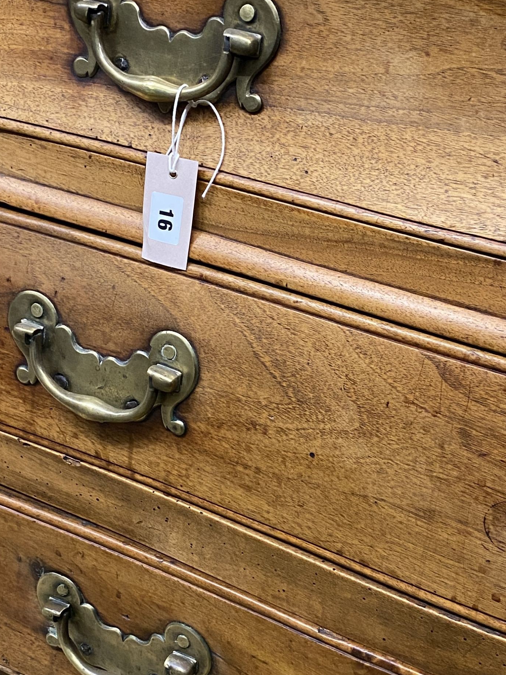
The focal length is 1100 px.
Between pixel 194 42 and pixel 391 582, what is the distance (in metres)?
0.41

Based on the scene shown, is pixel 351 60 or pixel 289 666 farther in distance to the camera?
pixel 289 666

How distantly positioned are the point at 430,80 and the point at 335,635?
1.42ft

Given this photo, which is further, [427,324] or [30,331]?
[30,331]

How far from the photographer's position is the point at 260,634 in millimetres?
900

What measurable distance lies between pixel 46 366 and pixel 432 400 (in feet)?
1.09

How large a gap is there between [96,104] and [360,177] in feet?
0.74

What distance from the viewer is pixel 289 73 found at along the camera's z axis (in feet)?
2.46

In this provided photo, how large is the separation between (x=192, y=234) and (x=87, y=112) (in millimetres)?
126

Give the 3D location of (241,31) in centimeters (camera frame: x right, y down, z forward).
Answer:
(-1, -21, 74)

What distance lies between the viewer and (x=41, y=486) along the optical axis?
98 centimetres

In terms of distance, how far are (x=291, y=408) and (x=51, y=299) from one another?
8.9 inches

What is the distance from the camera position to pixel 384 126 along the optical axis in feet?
2.37

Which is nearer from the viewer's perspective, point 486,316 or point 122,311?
point 486,316

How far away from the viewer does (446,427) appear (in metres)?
0.74

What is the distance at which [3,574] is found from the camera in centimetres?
105

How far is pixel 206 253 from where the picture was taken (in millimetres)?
815

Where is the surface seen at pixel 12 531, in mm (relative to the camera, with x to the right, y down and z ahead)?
(-220, 178, 1022)

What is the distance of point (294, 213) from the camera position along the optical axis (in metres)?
0.77

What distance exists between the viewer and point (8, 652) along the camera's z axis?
3.59 ft

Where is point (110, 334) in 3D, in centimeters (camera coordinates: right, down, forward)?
(-11, 0, 87)
